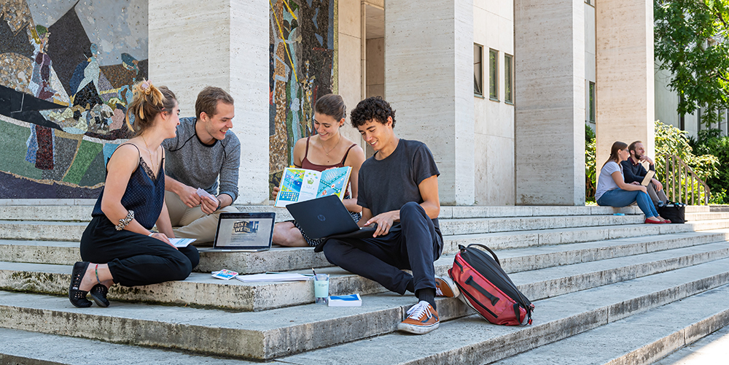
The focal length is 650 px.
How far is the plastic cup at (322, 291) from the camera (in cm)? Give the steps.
Edge pixels: (321, 273), (321, 303)
Real size: about 18.1 cm
Size in the image = 303 - 273 = 30 px
Depth = focal length * real size / size in the image = 650 * 18.1 / 30 = 392.2 cm
